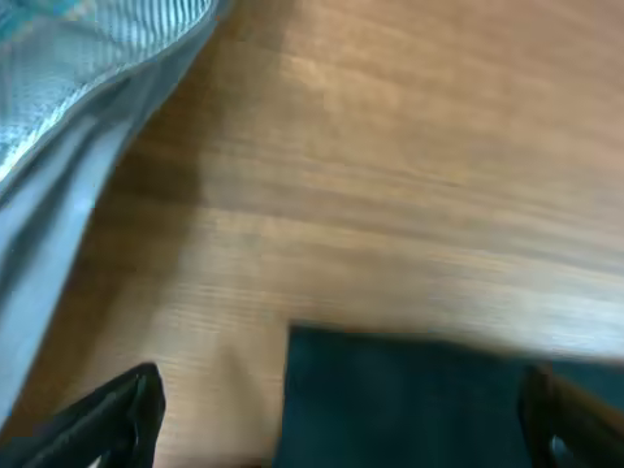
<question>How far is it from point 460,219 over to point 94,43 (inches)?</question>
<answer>5.6 inches</answer>
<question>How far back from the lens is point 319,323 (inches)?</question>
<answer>6.2 inches</answer>
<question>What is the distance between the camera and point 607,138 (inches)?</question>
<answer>7.9 inches</answer>
